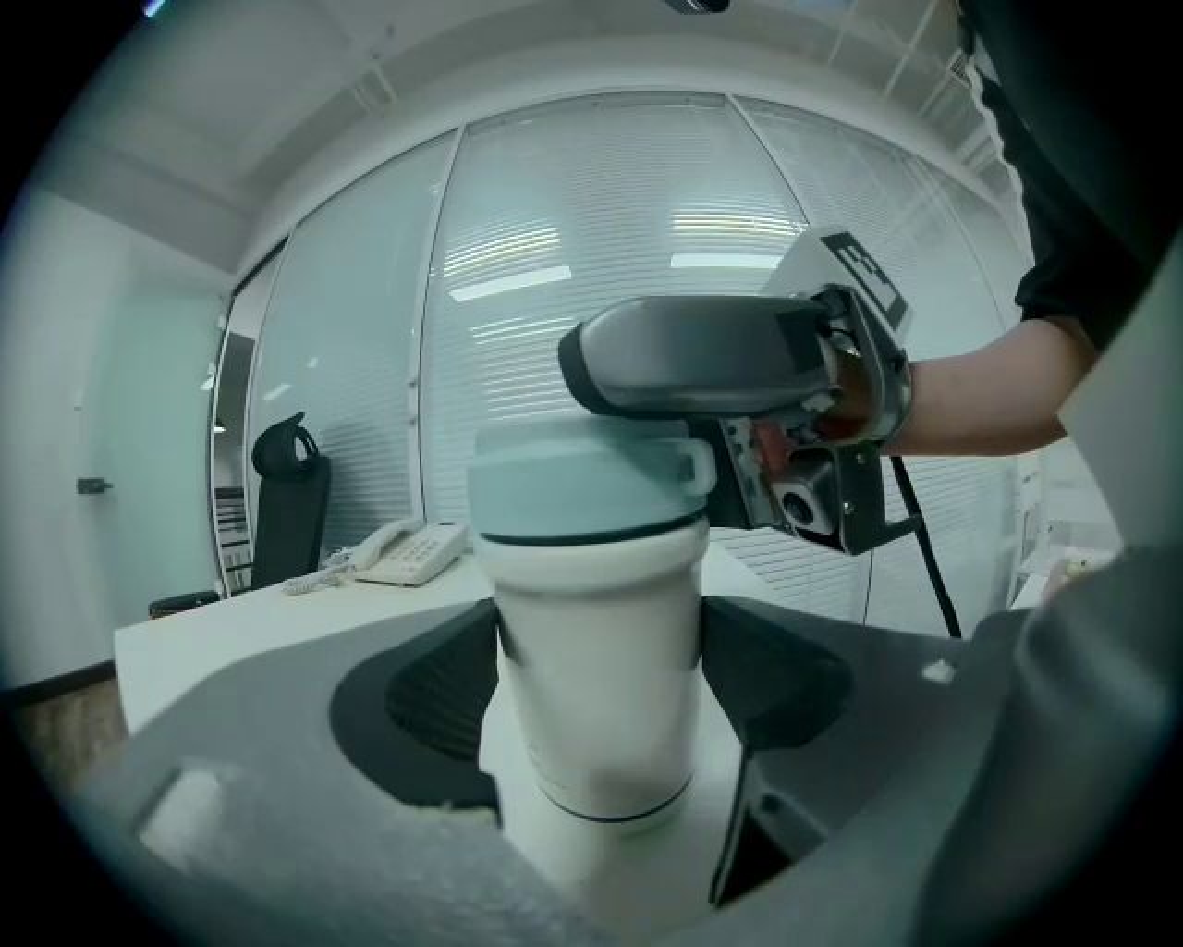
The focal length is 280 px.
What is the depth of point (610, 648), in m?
0.066
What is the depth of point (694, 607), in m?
0.077
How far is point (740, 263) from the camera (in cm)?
54.5
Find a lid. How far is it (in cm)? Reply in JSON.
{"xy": [568, 478], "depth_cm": 6.1}
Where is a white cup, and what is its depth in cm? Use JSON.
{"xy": [597, 620], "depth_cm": 6.4}
